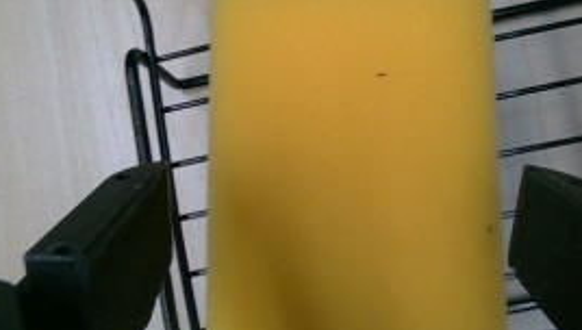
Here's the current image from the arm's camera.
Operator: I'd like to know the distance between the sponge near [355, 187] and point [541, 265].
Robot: Between the sponge near [355, 187] and point [541, 265], the distance is 4.0 cm.
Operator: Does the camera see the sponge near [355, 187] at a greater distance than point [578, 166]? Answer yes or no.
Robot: no
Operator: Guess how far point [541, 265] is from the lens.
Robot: The camera is separated from point [541, 265] by 8.8 cm.
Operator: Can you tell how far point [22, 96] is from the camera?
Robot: From the viewpoint of this photo, point [22, 96] is 19.5 cm away.
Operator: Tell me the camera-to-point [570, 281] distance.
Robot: In camera coordinates, point [570, 281] has a depth of 8.0 cm.
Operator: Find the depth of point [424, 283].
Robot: From the viewpoint of this photo, point [424, 283] is 10.3 cm away.
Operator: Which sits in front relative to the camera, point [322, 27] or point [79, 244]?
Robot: In this photo, of point [322, 27] and point [79, 244], the one closer to the camera is point [79, 244].
